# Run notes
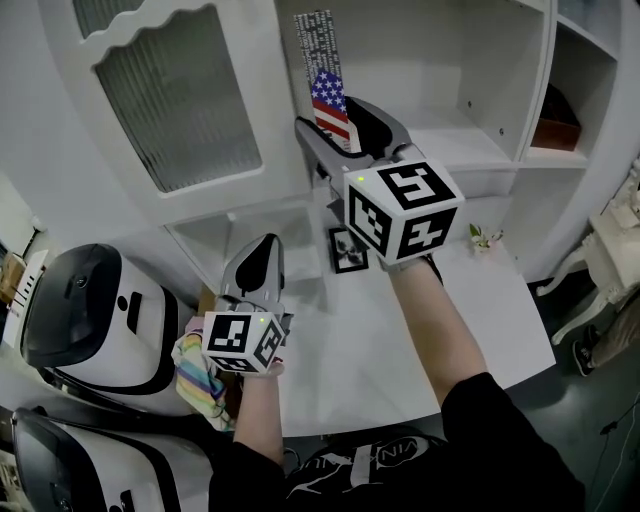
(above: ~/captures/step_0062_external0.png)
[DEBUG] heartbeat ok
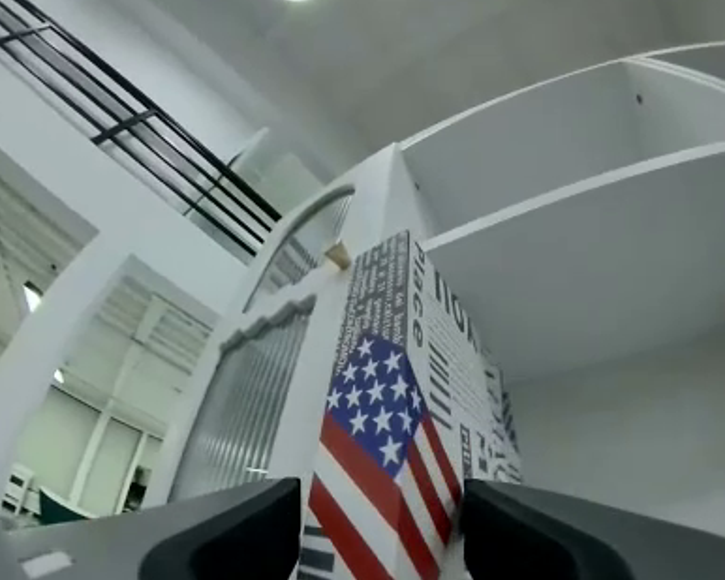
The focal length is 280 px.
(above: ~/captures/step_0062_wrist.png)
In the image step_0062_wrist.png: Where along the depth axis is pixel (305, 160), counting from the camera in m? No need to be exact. The z-distance from the camera to pixel (305, 160) is 3.7 metres.
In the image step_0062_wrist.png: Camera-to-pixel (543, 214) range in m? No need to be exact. Pixel (543, 214) sits 0.2 metres from the camera.
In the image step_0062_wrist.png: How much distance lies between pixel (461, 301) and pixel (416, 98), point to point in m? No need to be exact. As the crow flies, pixel (461, 301) to pixel (416, 98) is 4.4 metres.
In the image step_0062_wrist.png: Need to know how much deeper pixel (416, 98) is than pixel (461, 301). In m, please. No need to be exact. The depth of pixel (416, 98) minus the depth of pixel (461, 301) comes out to 3.4 metres.
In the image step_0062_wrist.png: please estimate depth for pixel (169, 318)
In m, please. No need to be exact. The estimated depth of pixel (169, 318) from the camera is 2.1 metres.
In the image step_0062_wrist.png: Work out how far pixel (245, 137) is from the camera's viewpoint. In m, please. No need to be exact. Relative to the camera, pixel (245, 137) sits at a depth of 3.2 metres.
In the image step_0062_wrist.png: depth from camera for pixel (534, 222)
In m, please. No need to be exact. The photo places pixel (534, 222) at a depth of 0.2 metres.
